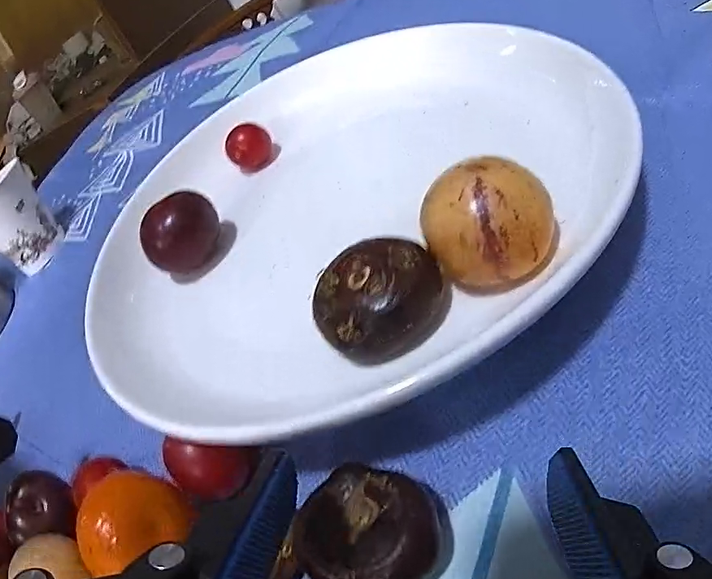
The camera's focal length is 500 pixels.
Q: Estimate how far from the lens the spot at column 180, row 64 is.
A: approximately 546 millimeters
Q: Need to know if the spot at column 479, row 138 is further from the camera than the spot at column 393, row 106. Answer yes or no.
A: no
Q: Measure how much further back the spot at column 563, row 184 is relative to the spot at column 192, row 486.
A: approximately 25 millimeters
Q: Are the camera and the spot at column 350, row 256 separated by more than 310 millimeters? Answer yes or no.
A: no
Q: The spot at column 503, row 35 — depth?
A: approximately 241 millimeters
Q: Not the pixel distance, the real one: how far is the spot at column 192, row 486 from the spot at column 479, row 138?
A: approximately 192 millimeters
